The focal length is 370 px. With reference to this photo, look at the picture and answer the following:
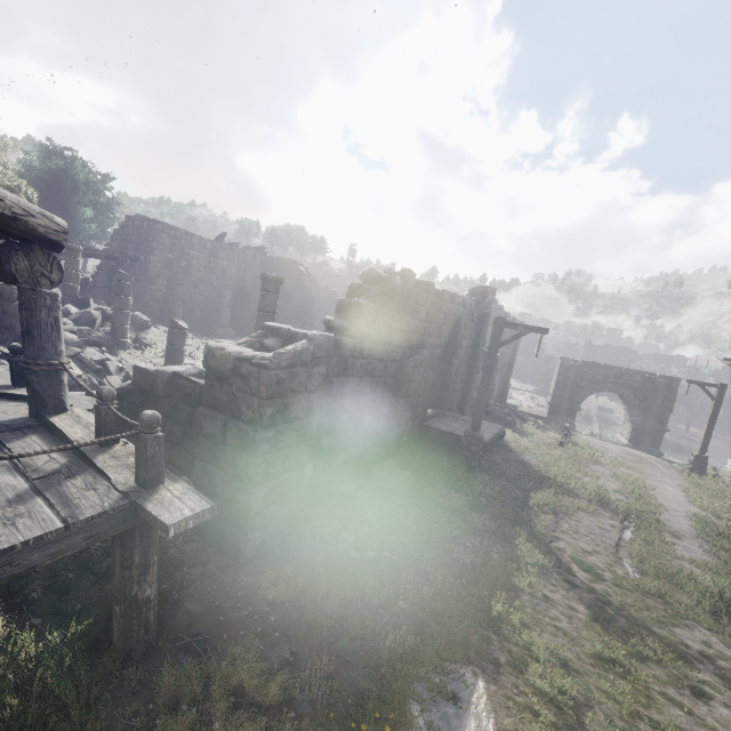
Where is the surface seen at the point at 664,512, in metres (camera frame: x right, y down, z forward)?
(8.64, 4.25, 10.58)

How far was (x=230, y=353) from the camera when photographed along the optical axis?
217 inches

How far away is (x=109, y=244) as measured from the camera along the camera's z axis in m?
25.1

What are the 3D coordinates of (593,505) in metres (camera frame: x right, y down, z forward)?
(6.09, 3.74, 9.77)

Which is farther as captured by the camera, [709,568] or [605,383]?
[605,383]

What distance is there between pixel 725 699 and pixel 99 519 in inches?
300

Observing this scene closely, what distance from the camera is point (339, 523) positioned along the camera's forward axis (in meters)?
7.14

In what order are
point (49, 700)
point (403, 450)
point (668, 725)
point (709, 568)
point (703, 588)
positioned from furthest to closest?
point (403, 450) > point (709, 568) > point (703, 588) > point (668, 725) > point (49, 700)

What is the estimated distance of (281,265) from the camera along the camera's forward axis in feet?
101

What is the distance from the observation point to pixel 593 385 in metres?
27.6

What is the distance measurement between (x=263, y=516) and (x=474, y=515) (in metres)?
4.85

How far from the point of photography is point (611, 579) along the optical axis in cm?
671

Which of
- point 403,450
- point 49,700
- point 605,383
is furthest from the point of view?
point 605,383

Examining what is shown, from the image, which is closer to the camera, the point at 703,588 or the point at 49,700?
the point at 49,700

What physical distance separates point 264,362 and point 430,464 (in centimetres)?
683

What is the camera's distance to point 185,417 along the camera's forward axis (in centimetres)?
661

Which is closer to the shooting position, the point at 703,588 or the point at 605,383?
the point at 703,588

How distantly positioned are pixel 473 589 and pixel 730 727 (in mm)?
3023

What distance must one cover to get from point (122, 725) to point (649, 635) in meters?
6.85

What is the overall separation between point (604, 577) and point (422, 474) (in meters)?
4.65

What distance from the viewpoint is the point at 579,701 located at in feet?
13.7

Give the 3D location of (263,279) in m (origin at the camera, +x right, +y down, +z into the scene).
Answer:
(-2.60, -2.19, 9.30)

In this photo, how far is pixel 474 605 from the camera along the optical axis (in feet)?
17.9
